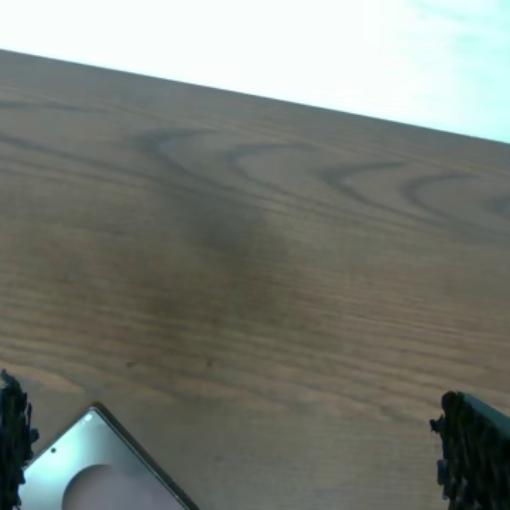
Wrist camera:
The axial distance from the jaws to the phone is 5.8 inches.
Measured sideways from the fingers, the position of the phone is 4.2 inches left.
